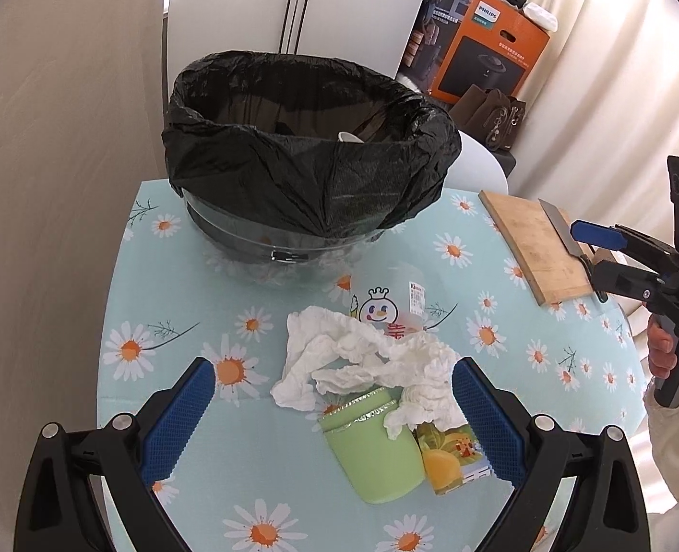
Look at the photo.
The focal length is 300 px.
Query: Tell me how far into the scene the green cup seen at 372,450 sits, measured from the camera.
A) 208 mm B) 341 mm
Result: A) 208 mm
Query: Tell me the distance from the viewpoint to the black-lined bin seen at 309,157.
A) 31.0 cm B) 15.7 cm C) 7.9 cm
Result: B) 15.7 cm
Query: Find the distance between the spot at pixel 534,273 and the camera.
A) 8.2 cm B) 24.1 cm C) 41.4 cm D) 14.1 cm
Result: C) 41.4 cm
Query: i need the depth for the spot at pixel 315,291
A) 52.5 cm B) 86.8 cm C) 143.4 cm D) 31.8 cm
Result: D) 31.8 cm
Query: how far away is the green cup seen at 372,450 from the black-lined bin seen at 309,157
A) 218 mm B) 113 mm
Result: A) 218 mm
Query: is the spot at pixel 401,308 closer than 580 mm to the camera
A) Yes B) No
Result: A) Yes
